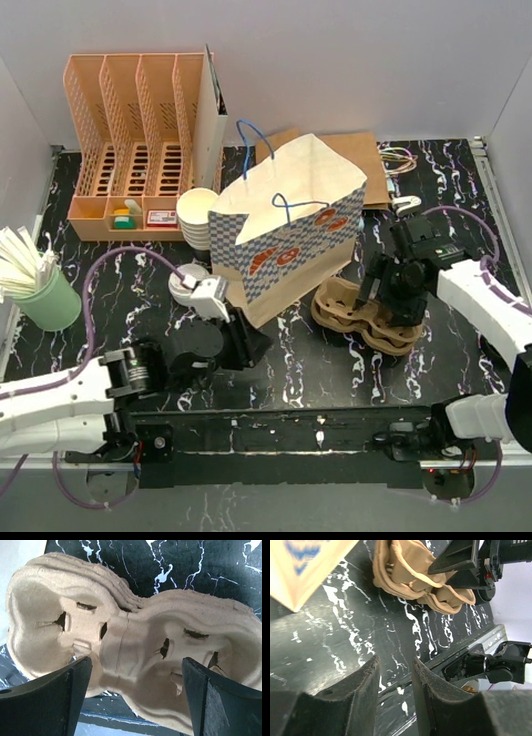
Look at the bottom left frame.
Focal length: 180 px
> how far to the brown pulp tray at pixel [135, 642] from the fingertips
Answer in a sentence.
The distance separating the brown pulp tray at pixel [135, 642] from the fingertips is 2.0 centimetres.
